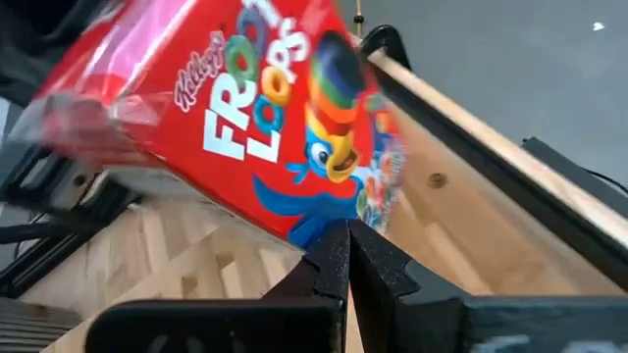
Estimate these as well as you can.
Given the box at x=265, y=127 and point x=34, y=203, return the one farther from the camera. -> point x=34, y=203
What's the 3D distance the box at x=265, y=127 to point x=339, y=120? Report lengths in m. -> 0.034 m
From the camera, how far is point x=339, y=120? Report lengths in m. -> 0.121 m
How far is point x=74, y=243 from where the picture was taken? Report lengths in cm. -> 54.9 cm
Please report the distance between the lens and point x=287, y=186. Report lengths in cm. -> 10.4 cm
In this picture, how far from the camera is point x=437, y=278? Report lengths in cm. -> 6.5 cm
